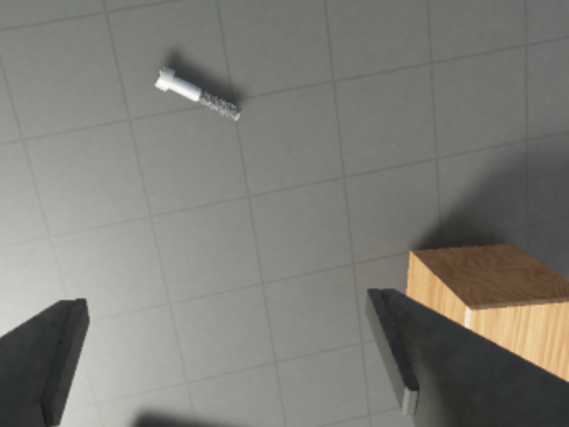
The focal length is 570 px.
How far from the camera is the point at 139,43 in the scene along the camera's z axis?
0.18 metres

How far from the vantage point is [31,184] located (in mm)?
195

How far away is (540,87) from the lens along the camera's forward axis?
226mm

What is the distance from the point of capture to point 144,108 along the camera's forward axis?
0.636 feet

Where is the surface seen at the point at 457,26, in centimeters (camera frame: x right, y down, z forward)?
(6.3, -6.9, 20.9)

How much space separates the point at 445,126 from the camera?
0.22m

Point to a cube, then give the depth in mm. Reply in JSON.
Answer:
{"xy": [504, 300], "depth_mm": 205}

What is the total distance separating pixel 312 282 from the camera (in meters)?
0.23

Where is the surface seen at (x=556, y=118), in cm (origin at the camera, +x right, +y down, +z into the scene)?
(10.6, -3.8, 23.3)

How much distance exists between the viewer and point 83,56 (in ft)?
0.60

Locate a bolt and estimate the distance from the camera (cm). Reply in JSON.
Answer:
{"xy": [194, 93], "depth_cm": 19.0}

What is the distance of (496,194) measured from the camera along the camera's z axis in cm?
24.0
